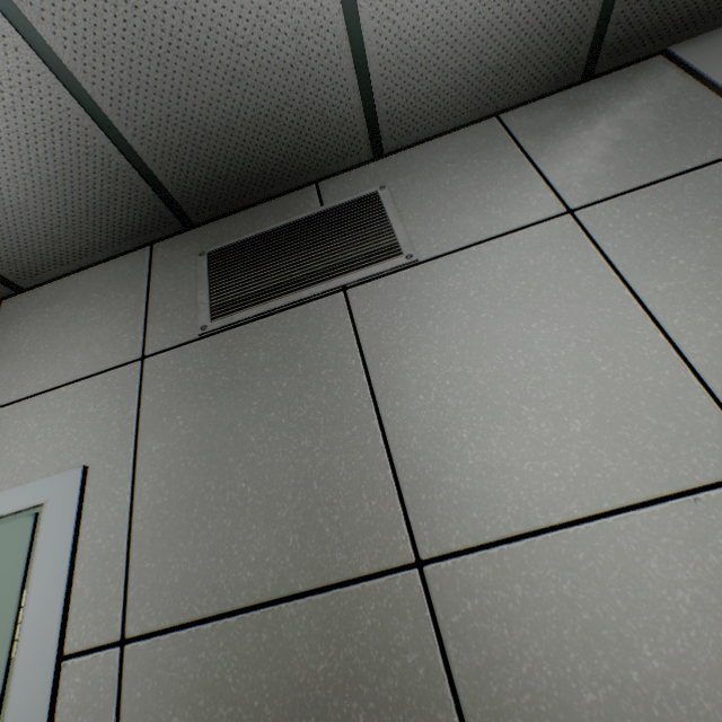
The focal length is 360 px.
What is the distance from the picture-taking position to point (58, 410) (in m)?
1.53

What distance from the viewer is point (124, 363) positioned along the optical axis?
1.56 meters

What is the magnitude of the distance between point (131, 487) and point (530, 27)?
2.33 meters

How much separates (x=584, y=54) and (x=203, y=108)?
1.63 meters

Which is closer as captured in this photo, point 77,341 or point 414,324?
point 414,324

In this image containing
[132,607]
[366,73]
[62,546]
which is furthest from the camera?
[366,73]

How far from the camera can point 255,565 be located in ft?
3.56

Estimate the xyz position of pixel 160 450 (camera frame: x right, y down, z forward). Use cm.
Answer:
(-74, 33, 133)

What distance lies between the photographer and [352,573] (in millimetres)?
1019

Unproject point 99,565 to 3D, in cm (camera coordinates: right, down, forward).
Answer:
(-86, 68, 119)

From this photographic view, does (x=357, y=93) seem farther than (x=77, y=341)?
No

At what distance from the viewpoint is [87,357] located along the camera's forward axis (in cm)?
163

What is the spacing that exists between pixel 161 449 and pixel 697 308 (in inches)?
73.3

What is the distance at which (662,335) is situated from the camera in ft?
3.64

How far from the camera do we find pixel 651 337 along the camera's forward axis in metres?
1.12

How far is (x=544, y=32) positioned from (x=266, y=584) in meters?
2.26

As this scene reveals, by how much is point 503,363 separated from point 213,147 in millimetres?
1475

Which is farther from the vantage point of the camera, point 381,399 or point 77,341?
point 77,341

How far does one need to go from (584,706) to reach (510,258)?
1.28m

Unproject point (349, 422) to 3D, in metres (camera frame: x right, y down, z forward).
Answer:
(-0.04, 0.21, 1.22)

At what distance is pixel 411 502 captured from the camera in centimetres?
106

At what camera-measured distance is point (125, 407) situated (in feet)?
4.78

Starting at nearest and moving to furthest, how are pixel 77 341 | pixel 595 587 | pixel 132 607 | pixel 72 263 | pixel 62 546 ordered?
pixel 595 587 → pixel 132 607 → pixel 62 546 → pixel 77 341 → pixel 72 263
